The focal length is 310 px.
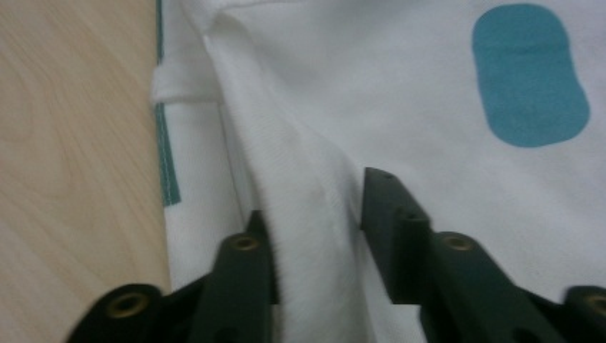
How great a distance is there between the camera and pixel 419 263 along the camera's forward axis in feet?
0.24

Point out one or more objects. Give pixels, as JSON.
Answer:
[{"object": "white tote bag", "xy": [399, 86]}]
